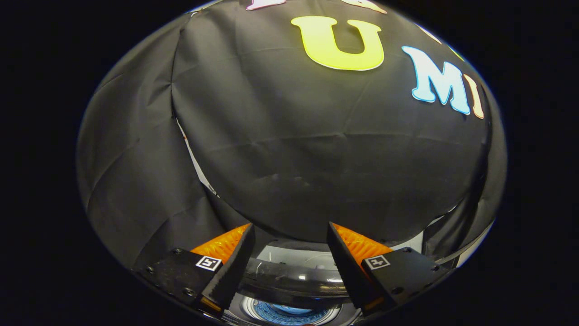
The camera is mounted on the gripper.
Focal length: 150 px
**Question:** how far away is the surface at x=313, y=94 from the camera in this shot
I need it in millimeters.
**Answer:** Looks like 426 mm.

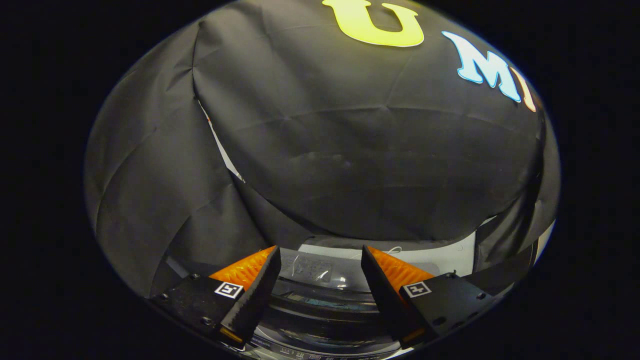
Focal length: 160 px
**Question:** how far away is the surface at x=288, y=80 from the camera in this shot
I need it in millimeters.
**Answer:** Looks like 315 mm.

